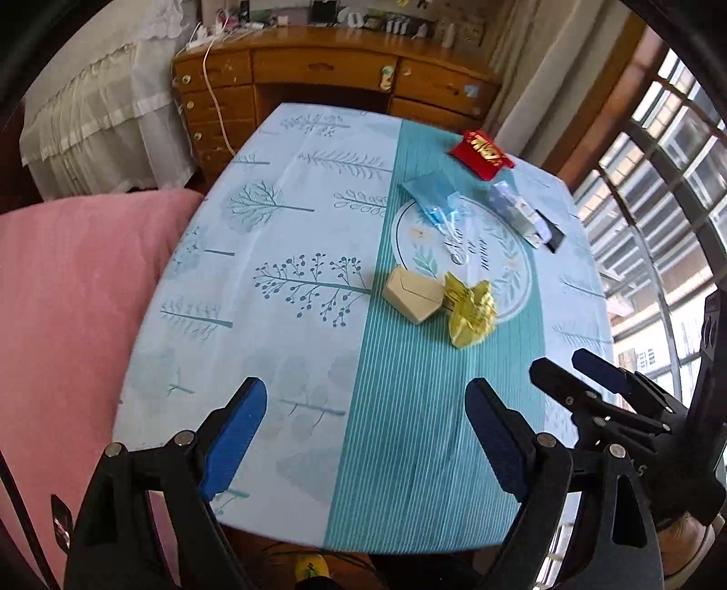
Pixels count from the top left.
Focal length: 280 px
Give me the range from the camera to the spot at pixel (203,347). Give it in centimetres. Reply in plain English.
The depth of the spot at pixel (203,347) is 24.2 centimetres.
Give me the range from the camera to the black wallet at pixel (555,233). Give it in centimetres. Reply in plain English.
The depth of the black wallet at pixel (555,233) is 37.2 centimetres.
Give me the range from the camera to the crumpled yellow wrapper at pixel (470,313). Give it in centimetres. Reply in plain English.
The depth of the crumpled yellow wrapper at pixel (470,313) is 25.0 centimetres.
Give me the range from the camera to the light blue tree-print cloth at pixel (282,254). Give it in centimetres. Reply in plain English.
The depth of the light blue tree-print cloth at pixel (282,254) is 29.5 centimetres.
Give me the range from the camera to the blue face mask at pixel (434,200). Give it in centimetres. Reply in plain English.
The depth of the blue face mask at pixel (434,200) is 31.7 centimetres.
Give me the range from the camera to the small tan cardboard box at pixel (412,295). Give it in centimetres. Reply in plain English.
The depth of the small tan cardboard box at pixel (412,295) is 26.9 centimetres.
